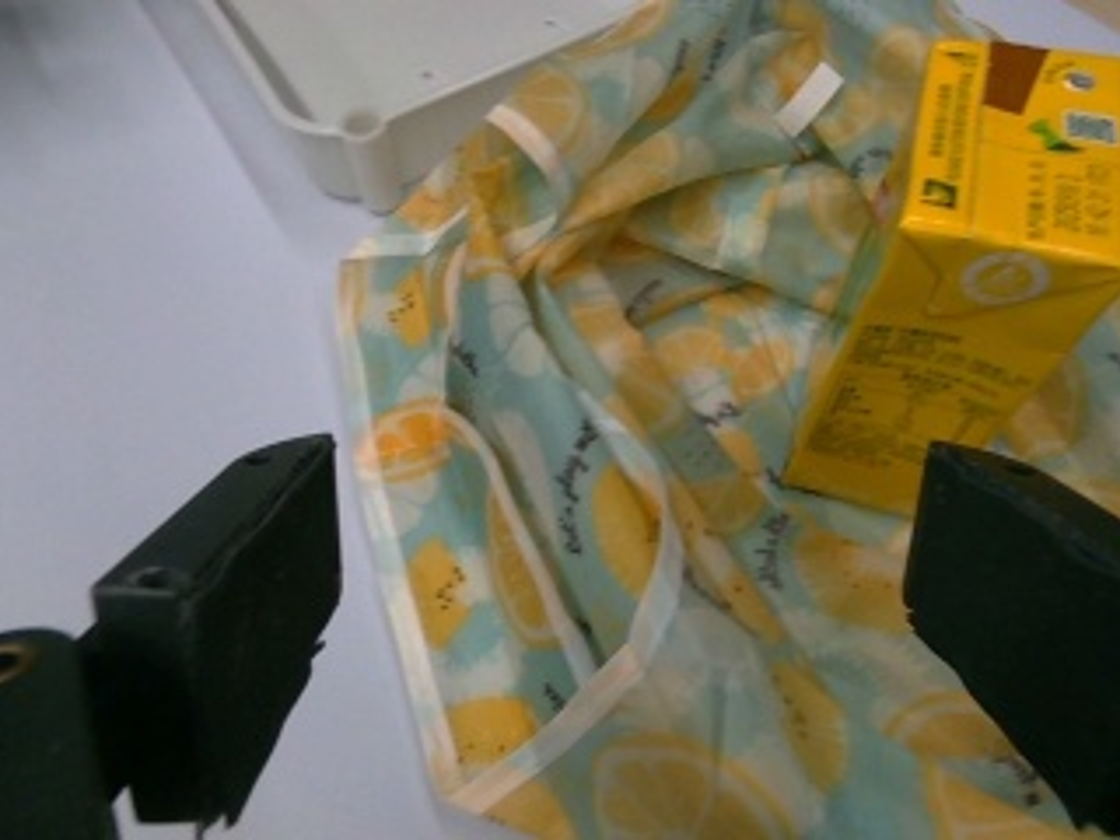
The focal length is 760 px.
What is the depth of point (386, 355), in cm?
24.5
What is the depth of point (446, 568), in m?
0.21
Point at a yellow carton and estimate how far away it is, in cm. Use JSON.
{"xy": [995, 260], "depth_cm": 13.7}
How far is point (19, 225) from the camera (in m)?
0.29
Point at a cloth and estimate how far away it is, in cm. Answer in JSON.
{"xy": [677, 673], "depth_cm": 14.6}
